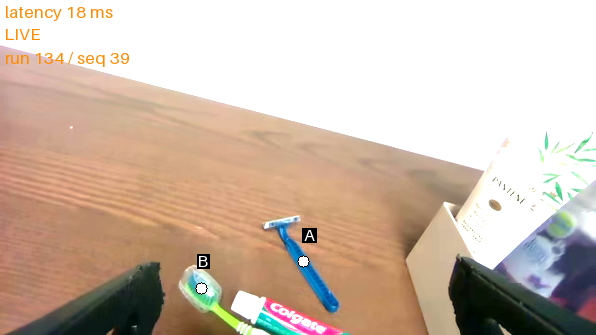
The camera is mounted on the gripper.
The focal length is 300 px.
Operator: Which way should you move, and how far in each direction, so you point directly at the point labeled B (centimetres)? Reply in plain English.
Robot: 7.9 cm to the left and 12.2 cm down to line up with the point labeled B.
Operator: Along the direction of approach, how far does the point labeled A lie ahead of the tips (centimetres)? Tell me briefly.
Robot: 16.7 cm ahead.
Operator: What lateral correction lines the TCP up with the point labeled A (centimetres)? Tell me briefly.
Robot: 0.3 cm to the right, more or less.
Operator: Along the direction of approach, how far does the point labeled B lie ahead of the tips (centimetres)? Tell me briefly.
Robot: The point labeled B: 10.5 cm.
